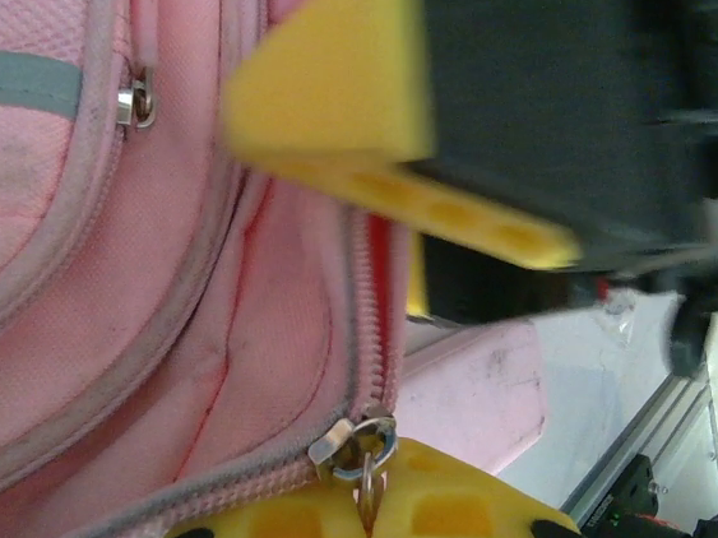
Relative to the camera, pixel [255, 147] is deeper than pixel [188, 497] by 21 mm.
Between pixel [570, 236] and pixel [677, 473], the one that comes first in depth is pixel [570, 236].
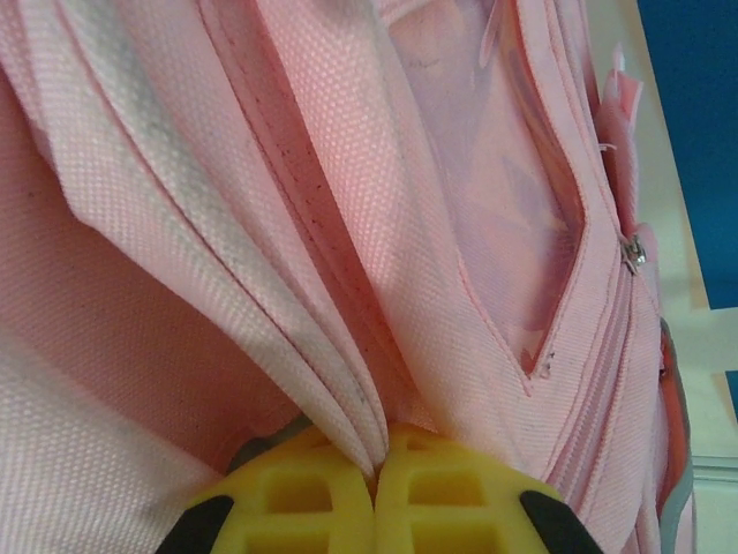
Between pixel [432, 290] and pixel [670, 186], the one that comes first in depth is pixel [432, 290].
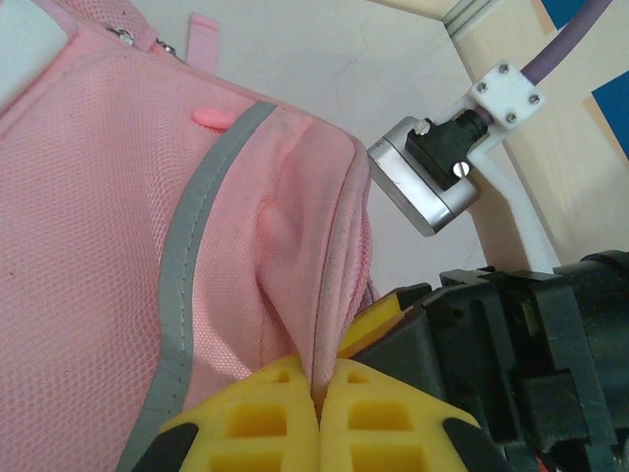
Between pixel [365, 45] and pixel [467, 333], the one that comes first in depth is pixel [467, 333].
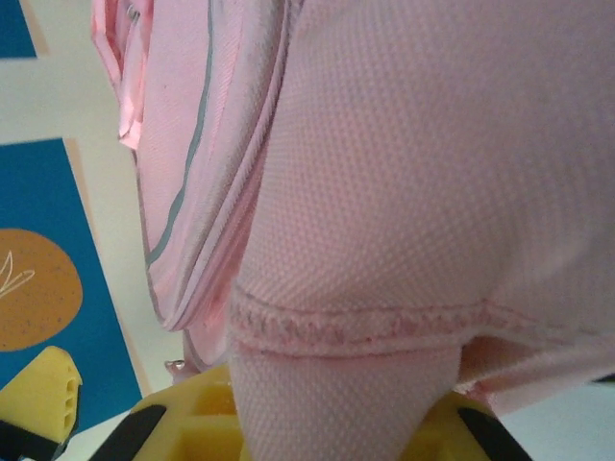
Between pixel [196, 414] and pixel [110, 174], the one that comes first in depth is pixel [196, 414].
